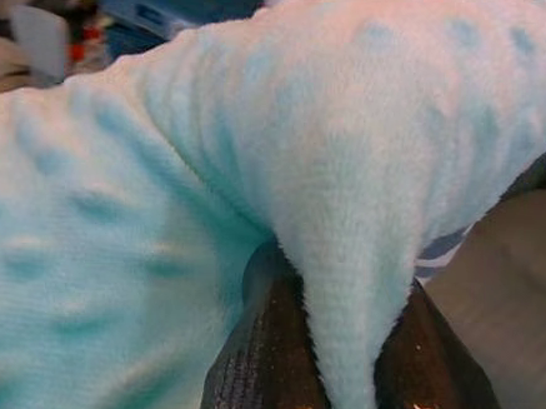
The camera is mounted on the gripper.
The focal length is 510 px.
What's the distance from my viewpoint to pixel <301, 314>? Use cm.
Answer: 6.5 cm
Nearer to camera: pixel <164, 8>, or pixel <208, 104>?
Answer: pixel <208, 104>
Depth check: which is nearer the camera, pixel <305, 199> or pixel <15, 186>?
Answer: pixel <305, 199>
